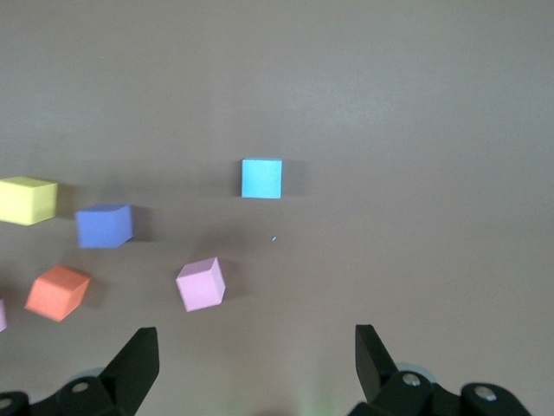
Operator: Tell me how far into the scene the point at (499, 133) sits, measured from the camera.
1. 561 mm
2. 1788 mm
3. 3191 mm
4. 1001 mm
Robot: 1.
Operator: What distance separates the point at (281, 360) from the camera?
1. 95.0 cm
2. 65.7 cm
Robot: 2.
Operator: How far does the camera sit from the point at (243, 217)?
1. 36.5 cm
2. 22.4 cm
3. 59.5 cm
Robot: 3.
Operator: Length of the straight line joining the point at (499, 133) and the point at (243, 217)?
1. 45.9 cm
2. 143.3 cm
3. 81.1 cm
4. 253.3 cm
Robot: 1.
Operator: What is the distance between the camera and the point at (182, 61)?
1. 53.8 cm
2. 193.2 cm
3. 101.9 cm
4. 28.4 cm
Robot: 1.
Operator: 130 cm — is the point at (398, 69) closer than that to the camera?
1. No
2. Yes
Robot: 2.
